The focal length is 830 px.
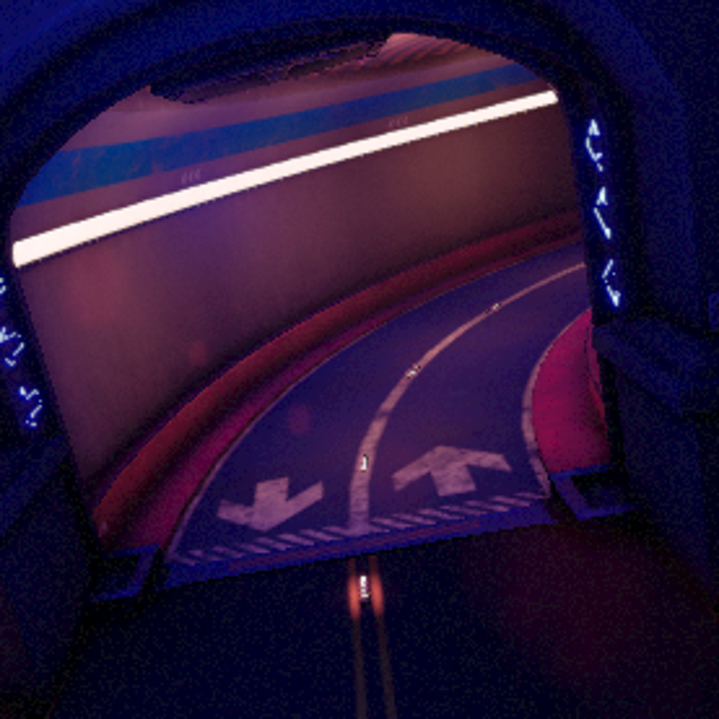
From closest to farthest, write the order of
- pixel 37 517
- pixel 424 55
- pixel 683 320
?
pixel 683 320 < pixel 37 517 < pixel 424 55

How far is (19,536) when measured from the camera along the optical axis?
15.6 metres

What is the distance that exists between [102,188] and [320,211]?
16.7m

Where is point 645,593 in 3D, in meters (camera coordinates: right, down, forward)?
(5.07, 4.30, 15.98)

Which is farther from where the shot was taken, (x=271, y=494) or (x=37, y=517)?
(x=271, y=494)

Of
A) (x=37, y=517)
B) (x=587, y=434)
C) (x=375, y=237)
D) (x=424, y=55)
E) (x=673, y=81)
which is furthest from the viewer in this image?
(x=375, y=237)

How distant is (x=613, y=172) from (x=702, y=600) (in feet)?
25.7

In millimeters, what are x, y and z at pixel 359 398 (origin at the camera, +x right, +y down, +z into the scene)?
(-191, 1460, 30240)

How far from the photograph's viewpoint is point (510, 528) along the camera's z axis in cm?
1900

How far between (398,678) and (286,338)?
2352 cm

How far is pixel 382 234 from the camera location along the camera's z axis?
44379mm

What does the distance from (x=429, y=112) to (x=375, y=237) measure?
7619mm

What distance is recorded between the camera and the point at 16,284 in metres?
18.4

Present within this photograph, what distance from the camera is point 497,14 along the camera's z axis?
15.5m

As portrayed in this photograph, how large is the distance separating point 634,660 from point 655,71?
932cm

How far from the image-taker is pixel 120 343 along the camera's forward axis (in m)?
26.0

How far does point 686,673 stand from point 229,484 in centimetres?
1421

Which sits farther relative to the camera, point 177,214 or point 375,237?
point 375,237

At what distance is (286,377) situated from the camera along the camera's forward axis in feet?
113

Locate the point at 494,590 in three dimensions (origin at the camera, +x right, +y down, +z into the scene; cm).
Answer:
(254, 459, 1682)

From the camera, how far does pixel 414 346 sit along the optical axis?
1401 inches

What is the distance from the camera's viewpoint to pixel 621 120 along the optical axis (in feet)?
52.7

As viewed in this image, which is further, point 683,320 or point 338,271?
point 338,271
